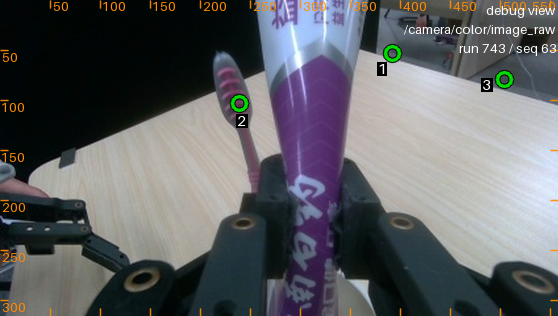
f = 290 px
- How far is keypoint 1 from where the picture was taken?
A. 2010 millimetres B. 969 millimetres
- A
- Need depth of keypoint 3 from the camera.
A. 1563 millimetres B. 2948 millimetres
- A
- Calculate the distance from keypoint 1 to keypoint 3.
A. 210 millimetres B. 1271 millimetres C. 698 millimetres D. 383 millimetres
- C
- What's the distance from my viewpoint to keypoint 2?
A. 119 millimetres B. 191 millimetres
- A
